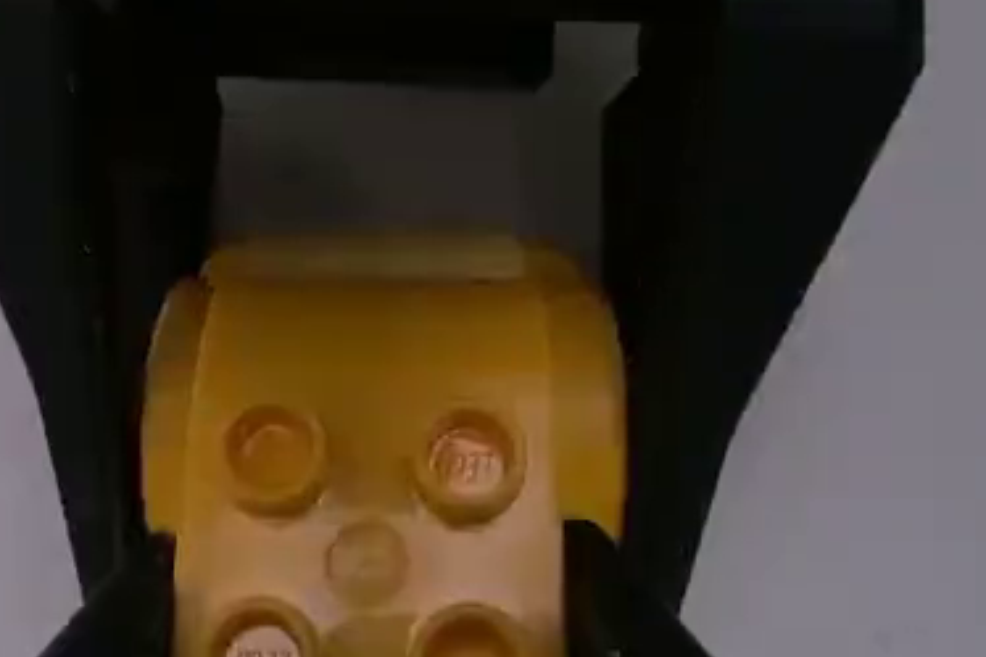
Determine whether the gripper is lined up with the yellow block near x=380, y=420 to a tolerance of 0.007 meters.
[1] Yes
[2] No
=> [2] No
